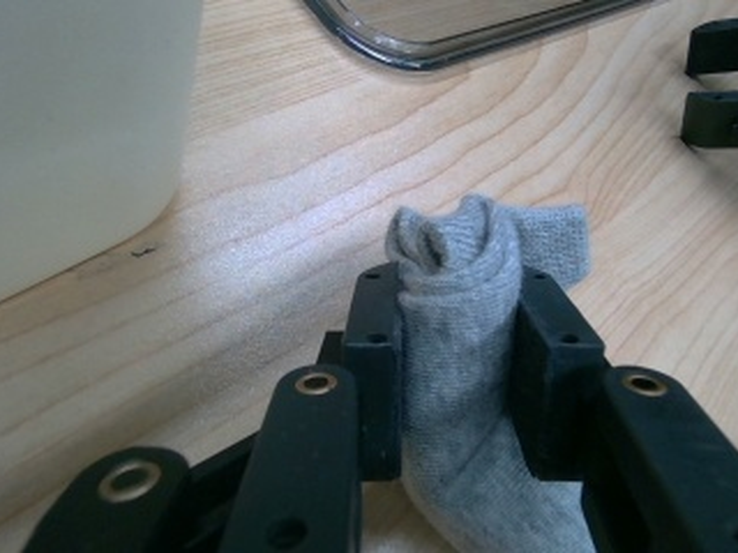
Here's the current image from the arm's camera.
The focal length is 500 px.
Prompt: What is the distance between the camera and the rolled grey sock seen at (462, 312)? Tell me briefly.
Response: Roughly 8.1 centimetres.

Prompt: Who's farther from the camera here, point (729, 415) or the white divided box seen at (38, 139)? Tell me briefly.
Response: Point (729, 415) is deeper.

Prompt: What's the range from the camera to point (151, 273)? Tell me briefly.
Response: Close to 11.3 centimetres.

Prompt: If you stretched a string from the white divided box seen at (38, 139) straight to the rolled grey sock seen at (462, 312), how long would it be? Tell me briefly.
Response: Around 6.5 centimetres, point to point.

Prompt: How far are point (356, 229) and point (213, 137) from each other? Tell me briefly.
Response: About 4.4 centimetres.

